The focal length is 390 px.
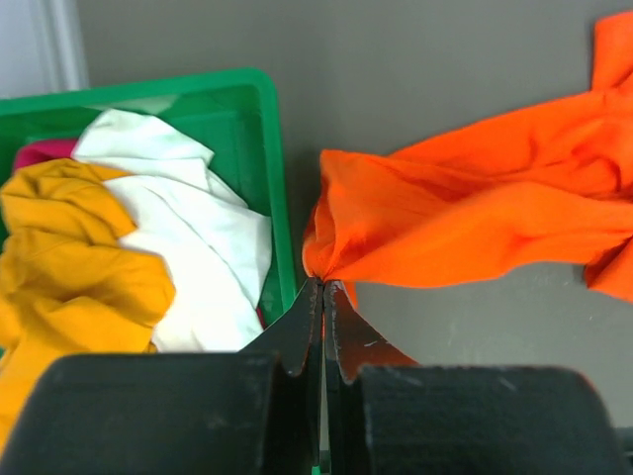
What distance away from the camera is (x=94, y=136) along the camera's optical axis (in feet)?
1.000

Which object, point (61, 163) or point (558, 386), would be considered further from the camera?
point (61, 163)

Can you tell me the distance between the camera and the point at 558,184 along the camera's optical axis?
1.038 ft

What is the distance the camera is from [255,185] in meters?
0.337

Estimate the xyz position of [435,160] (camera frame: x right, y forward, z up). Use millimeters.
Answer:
(97, 328, 66)

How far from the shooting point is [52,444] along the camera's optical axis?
30 mm

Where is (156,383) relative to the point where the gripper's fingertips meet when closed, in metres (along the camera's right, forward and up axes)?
(-0.015, -0.116, 0.007)

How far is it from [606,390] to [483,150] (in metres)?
0.252

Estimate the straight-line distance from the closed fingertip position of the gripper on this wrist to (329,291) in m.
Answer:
0.021

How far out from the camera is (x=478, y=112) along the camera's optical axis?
32.6 cm

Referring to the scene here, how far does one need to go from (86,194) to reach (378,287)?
0.249m

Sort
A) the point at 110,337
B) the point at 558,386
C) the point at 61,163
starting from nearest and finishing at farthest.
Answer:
the point at 558,386 < the point at 110,337 < the point at 61,163

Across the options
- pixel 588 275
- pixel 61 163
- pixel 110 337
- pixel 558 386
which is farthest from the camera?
pixel 588 275

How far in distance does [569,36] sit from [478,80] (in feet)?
0.263

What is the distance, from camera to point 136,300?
0.295m

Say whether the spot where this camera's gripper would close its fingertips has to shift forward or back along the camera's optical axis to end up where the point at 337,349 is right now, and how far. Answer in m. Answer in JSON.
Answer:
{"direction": "back", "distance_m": 0.068}

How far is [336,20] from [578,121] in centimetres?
21.7

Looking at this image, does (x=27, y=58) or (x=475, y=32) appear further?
(x=27, y=58)

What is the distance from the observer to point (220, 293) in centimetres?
32.5

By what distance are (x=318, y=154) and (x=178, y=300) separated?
0.558 feet

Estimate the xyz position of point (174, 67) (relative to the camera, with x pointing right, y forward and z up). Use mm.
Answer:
(-127, 331, 147)

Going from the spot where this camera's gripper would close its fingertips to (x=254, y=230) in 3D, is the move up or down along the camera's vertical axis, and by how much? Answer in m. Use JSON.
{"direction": "up", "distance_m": 0.026}

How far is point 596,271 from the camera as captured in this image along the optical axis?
32.8 centimetres

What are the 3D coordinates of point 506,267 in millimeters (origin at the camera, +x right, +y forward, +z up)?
(150, 312, -24)

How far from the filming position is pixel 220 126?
0.334 m

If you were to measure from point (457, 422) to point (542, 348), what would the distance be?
385mm

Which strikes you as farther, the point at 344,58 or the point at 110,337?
the point at 344,58
